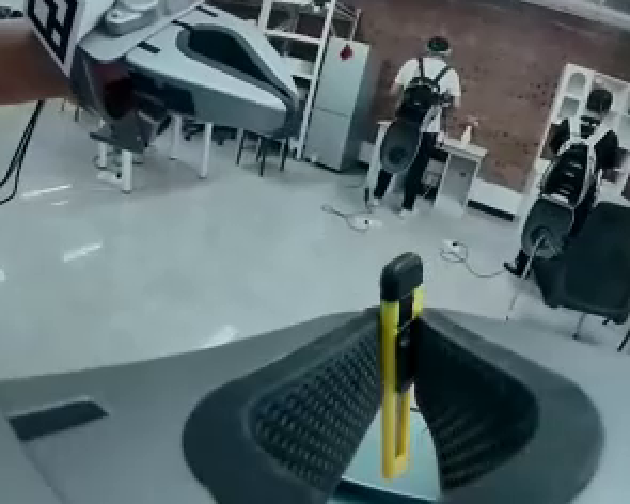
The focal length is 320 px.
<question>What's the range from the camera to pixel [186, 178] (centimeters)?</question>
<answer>319.8 centimeters</answer>
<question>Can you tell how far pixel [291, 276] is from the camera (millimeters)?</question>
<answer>2242 millimeters</answer>
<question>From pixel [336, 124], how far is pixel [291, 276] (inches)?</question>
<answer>100.0 inches</answer>
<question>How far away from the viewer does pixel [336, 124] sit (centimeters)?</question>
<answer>400.0 centimeters</answer>
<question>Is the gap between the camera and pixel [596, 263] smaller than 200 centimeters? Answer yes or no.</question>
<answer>Yes</answer>
